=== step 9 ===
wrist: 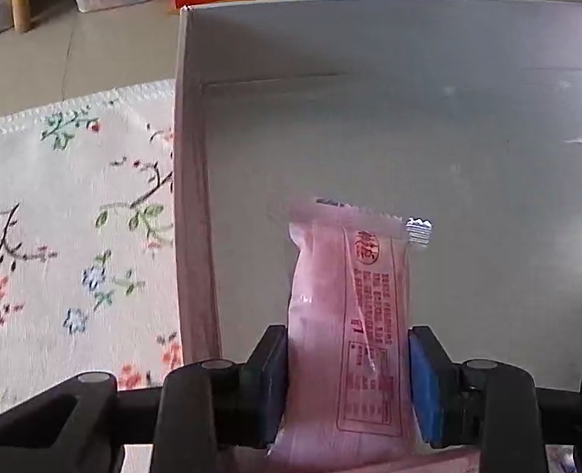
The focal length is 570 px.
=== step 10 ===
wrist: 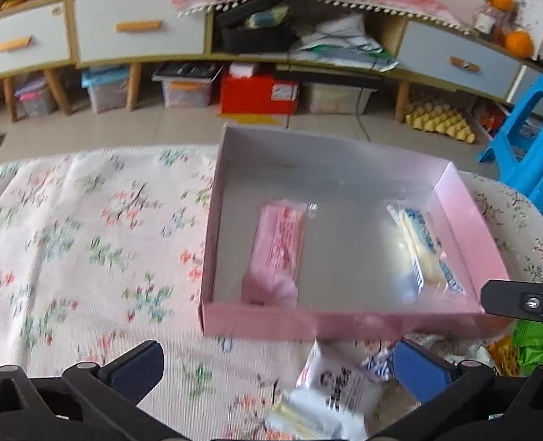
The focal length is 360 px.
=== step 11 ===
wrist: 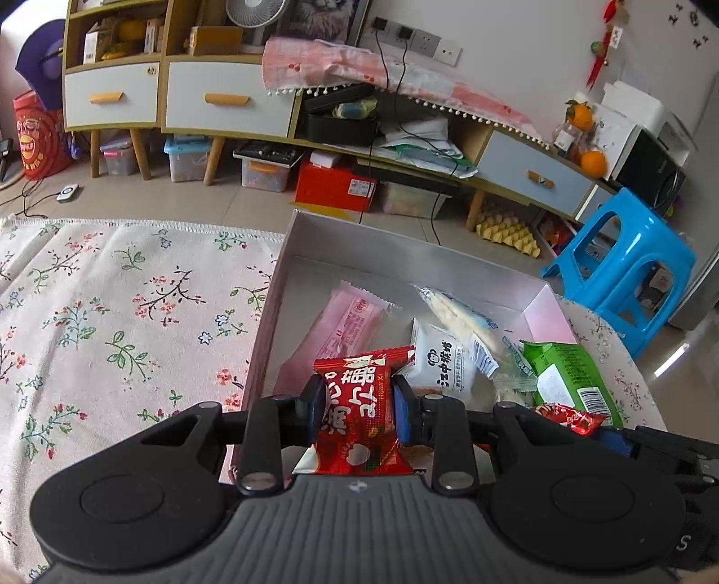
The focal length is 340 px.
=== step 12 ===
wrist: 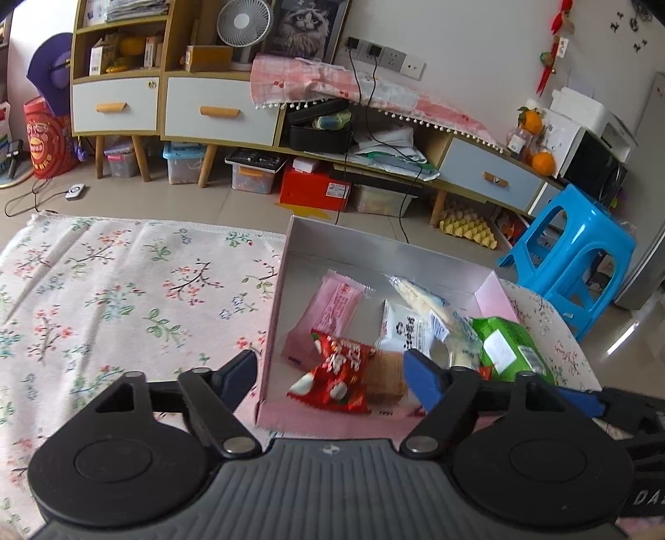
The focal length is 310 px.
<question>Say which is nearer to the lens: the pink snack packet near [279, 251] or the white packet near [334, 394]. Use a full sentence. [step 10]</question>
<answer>Of the pink snack packet near [279, 251] and the white packet near [334, 394], the lower depth value goes to the white packet.</answer>
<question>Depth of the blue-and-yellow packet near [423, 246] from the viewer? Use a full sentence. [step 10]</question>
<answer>Measured from the camera, the blue-and-yellow packet near [423, 246] is 29.2 centimeters away.</answer>
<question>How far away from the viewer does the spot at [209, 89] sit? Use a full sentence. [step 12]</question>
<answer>In camera coordinates, the spot at [209, 89] has a depth of 71.8 centimeters.</answer>
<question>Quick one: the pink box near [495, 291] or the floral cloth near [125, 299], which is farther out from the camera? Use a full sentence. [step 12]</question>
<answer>Measured from the camera, the farther of the floral cloth near [125, 299] and the pink box near [495, 291] is the pink box.</answer>
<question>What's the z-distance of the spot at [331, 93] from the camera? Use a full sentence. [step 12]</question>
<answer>The estimated depth of the spot at [331, 93] from the camera is 76.7 centimeters.</answer>
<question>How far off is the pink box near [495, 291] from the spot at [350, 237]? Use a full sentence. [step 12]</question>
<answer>The estimated distance from the pink box near [495, 291] to the spot at [350, 237] is 18.4 centimeters.</answer>
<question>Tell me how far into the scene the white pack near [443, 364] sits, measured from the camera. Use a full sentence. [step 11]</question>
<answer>The distance from the camera to the white pack near [443, 364] comes out to 22.0 centimeters.</answer>
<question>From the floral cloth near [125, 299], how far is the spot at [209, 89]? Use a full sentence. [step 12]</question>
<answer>Measured point to point, the floral cloth near [125, 299] and the spot at [209, 89] are 77.0 centimeters apart.</answer>
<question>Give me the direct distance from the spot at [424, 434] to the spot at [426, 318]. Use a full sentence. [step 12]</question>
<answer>The distance separating the spot at [424, 434] and the spot at [426, 318] is roughly 21.9 centimeters.</answer>
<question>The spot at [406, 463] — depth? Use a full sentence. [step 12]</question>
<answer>From the lens, the spot at [406, 463] is about 5.5 centimeters away.</answer>
